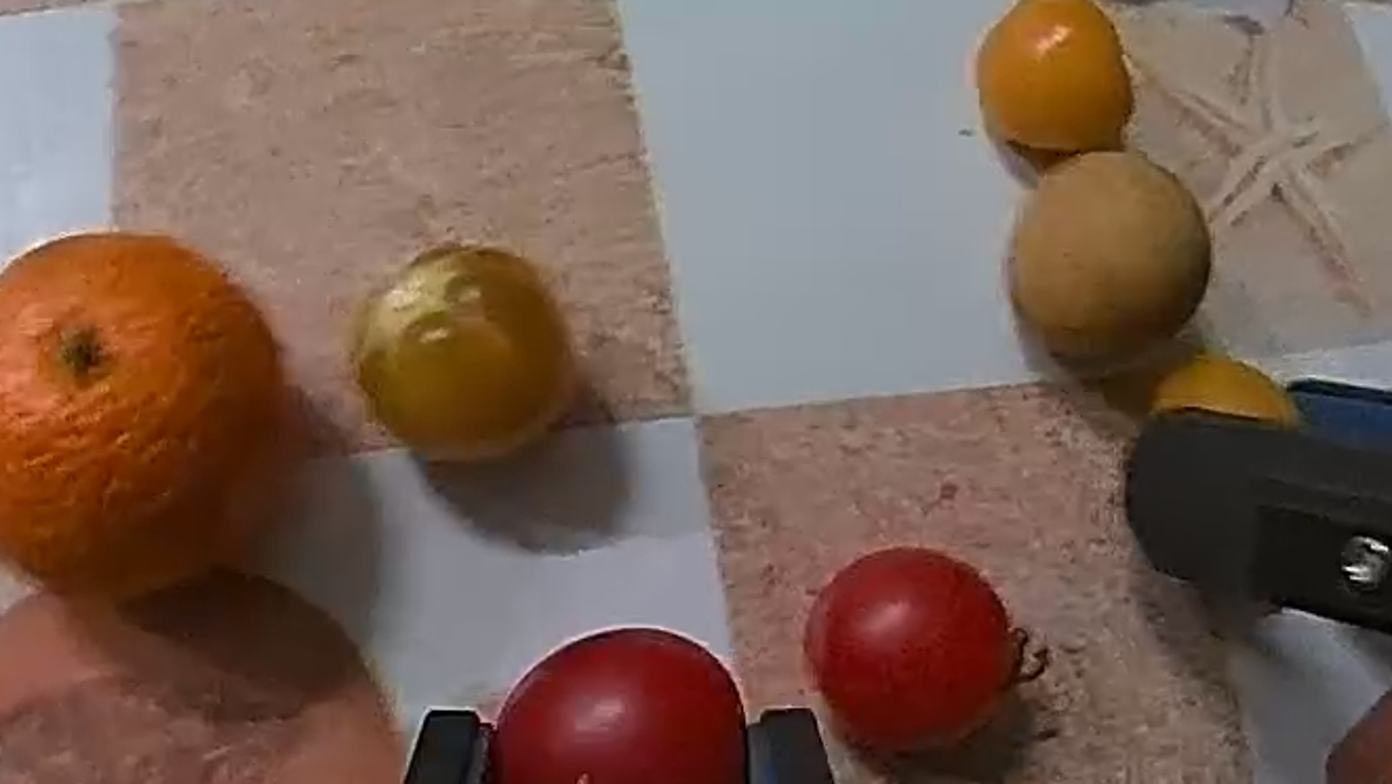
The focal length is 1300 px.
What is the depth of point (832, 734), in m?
0.142
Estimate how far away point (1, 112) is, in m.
0.146
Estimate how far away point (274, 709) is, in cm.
13.2
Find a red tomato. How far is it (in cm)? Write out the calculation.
Location: (626, 730)
Endpoints: (495, 743), (742, 743)
Size in the image = 742 − 495 = 247 px
True size ≈ 2.3 cm
Depth = focal length × true size / size in the image = 1300 × 2.3 / 247 = 12.1 cm
